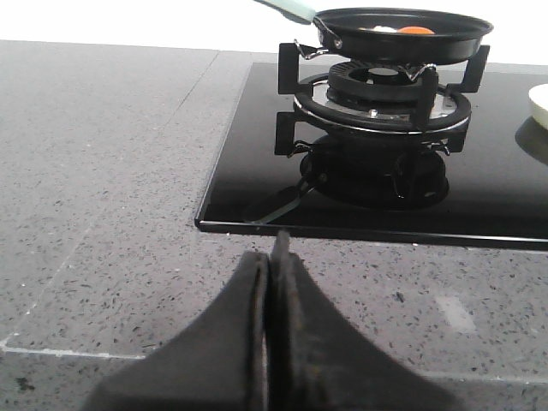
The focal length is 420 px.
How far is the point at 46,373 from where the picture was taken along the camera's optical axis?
0.530ft

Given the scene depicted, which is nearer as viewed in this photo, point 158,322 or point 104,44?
point 158,322

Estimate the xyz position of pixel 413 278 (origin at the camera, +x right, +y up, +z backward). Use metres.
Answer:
(0.071, -0.047, -0.215)

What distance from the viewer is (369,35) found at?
343mm

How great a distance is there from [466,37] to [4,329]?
0.360 m

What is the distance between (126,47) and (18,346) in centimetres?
60.1

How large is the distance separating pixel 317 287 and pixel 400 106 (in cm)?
32.4

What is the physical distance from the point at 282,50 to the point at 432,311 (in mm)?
288

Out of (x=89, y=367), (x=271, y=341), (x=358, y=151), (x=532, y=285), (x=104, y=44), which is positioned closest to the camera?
(x=271, y=341)

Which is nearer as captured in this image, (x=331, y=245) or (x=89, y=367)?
(x=89, y=367)

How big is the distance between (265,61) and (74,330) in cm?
52.8

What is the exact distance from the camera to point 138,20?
0.676 m

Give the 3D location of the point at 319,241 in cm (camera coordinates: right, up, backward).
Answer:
(2.6, -3.1, -24.0)

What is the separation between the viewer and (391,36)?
1.101 ft

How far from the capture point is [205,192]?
0.274m

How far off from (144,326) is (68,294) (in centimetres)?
4.4

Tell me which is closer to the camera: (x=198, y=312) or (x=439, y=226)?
(x=198, y=312)

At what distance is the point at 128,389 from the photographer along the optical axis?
0.054 meters

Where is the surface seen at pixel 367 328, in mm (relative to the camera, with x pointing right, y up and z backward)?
(41, -62, -185)

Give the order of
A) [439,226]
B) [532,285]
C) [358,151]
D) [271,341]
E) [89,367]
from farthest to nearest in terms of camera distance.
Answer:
[358,151]
[439,226]
[532,285]
[89,367]
[271,341]

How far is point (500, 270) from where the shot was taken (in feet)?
0.735

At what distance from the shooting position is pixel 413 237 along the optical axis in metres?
0.243

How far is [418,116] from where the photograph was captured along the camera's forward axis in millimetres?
369
